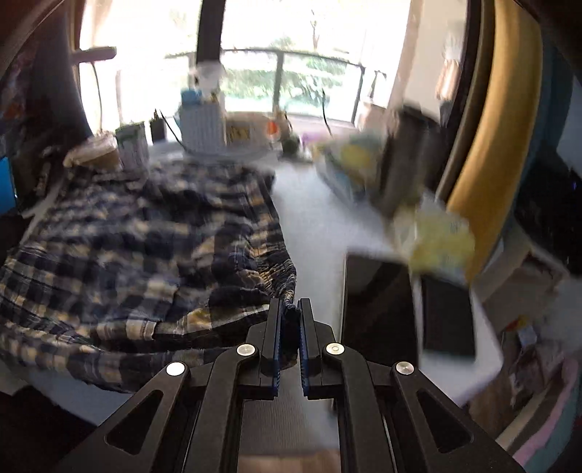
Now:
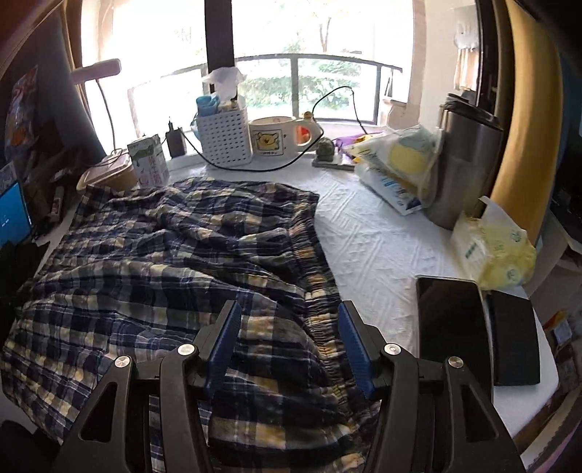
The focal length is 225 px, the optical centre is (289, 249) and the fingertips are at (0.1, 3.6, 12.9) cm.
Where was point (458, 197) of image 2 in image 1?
[400, 191]
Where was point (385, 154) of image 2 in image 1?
[338, 152]
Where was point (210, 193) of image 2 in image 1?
[186, 174]
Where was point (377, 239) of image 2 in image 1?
[322, 220]
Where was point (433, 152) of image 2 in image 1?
[379, 153]
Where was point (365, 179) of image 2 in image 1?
[322, 171]
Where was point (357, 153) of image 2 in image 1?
[316, 150]
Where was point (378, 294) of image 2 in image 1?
[314, 266]
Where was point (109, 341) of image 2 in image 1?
[94, 289]
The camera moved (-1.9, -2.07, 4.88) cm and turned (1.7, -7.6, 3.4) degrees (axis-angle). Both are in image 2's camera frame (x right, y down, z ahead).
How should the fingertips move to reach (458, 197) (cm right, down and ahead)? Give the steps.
Same point in image 1: (400, 191)
Lens distortion: too large to triangulate
Depth ~ 21.2 cm
Right of the camera ~ 20.7 cm
Down from the camera ~ -6.4 cm
From the fingertips = (right, down, depth) - fingertips = (20.7, -6.4, 21.2) - (0.1, 3.6, 12.9) = (20.6, -10.0, 8.3) cm
Would the fingertips close on that exact spot? no
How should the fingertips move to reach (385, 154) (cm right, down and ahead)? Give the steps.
Same point in image 1: (338, 152)
Lens distortion: too large to triangulate
Depth ~ 25.5 cm
Right of the camera ~ 12.6 cm
Down from the camera ~ -12.3 cm
From the fingertips = (right, down, depth) - fingertips = (12.6, -12.3, 25.5) - (0.1, 3.6, 12.9) = (12.5, -15.9, 12.6) cm
Would the fingertips close on that exact spot? no
